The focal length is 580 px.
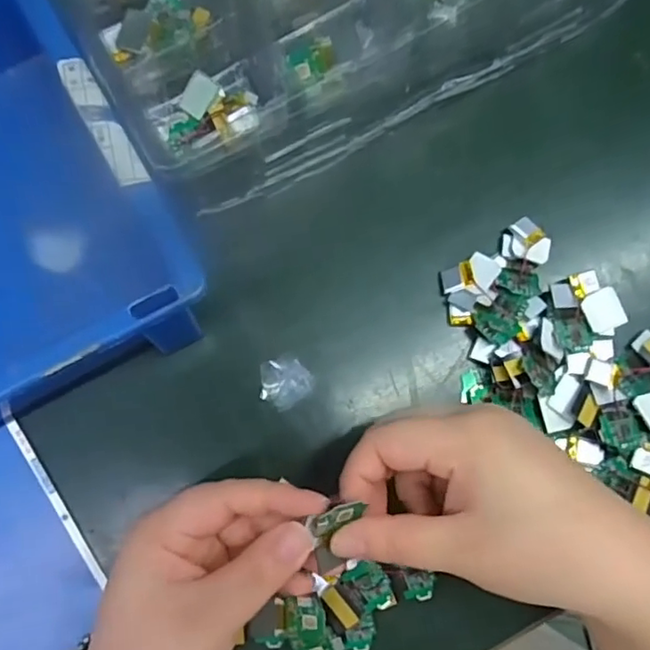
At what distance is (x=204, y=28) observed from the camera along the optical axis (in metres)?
0.314

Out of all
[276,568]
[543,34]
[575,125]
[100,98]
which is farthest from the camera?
[575,125]

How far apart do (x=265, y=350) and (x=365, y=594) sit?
0.140m

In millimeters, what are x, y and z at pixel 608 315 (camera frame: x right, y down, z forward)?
(157, -4, 341)

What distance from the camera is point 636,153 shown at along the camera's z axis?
0.376 metres

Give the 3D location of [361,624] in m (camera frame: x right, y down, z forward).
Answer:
(0.019, 0.157, 0.293)

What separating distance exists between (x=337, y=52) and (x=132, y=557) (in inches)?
10.36

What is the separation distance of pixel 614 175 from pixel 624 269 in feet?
0.199

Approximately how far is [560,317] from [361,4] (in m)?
0.196

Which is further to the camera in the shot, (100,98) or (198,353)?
(198,353)

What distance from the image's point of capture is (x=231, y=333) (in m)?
0.326

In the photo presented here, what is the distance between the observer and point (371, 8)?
1.053 ft

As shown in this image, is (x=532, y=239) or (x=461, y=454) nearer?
(x=461, y=454)

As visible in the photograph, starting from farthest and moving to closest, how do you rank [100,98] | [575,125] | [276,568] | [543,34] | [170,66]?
[575,125], [543,34], [170,66], [100,98], [276,568]

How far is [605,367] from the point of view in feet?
1.060

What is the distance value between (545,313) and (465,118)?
128 millimetres

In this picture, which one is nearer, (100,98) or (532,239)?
(100,98)

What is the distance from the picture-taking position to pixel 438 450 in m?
0.237

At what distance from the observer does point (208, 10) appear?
1.038 feet

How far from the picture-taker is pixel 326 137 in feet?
1.048

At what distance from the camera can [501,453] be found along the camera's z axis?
231 millimetres

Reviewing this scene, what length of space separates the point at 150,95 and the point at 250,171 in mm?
65

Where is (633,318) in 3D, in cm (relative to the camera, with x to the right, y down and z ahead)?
(17.2, -0.2, 34.3)
